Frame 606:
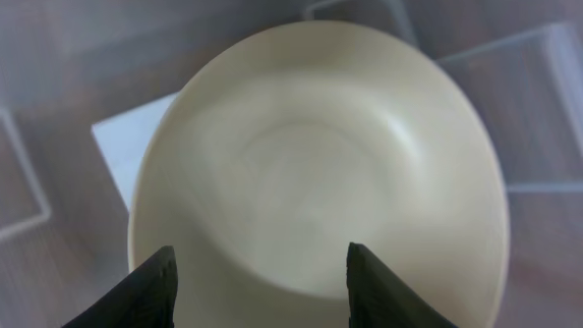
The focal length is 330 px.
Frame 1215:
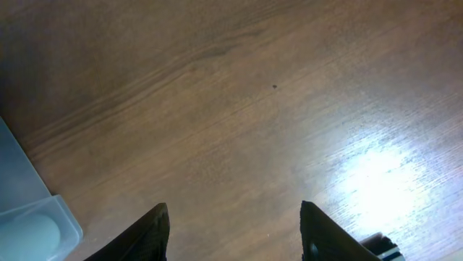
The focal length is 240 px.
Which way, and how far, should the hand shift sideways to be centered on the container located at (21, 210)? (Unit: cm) left: 28.8 cm
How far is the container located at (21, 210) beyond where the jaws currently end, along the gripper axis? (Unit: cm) 17.2 cm
